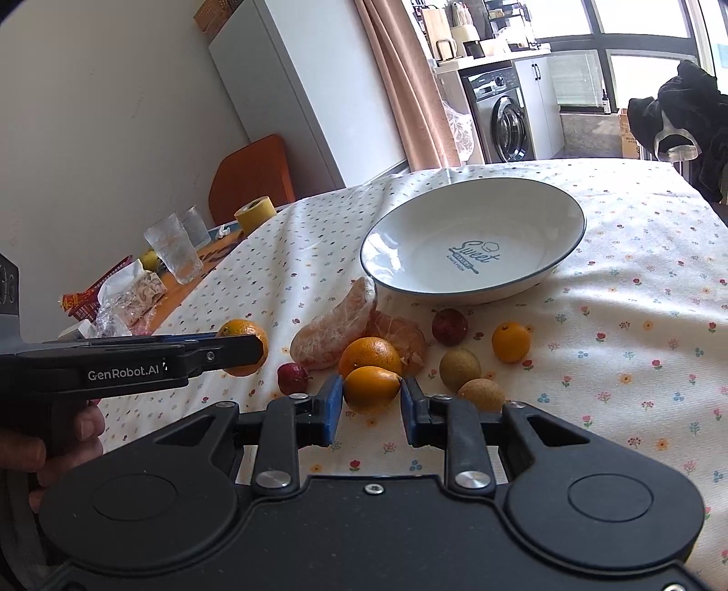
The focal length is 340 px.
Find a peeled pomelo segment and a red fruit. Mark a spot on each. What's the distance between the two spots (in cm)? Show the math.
Peeled pomelo segment: pixel (319, 343), depth ≈ 25.8 cm
Red fruit: pixel (448, 323), depth ≈ 23.6 cm
Offset in the image plane ≈ 9.6 cm
Depth offset = 25.8 - 23.6 = 2.2 cm
Distance = √(offset in the image plane² + depth offset²) = √(9.6² + 2.2²) = 9.8 cm
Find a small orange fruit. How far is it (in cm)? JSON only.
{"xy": [512, 339], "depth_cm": 20.1}
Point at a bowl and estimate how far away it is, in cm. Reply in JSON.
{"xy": [478, 241], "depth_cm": 32.5}
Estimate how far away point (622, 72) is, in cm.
159.2
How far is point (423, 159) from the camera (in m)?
1.28
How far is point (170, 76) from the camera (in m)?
1.03
